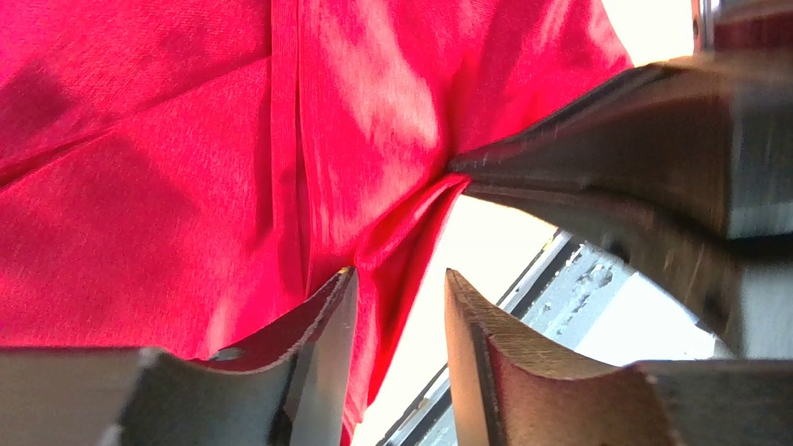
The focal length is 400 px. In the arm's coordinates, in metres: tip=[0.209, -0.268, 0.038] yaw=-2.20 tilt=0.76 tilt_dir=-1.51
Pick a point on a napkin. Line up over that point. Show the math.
Napkin: at (168, 186)
Going straight down, the gripper lands at: (374, 259)
Offset right in the picture: about -0.065 m
Offset up in the picture: about 0.040 m
Picture right, in the arm's axes = (cos(yaw), sin(yaw)) = (cos(-2.20), sin(-2.20)) = (-0.589, -0.808)
Picture up, in the arm's axes = (-sin(yaw), cos(yaw)) = (0.808, -0.589)
Move = offset right * picture right + offset up * picture up = -0.065 * (-0.589, -0.808) + 0.040 * (0.808, -0.589) = (0.071, 0.029) m
Goal = tip + move = (0.209, -0.268) + (0.071, 0.029) = (0.280, -0.239) m
Distance to move = sqrt(0.071^2 + 0.029^2) = 0.077 m
Lined up already (within 0.02 m)? 0.077 >= 0.02, so no
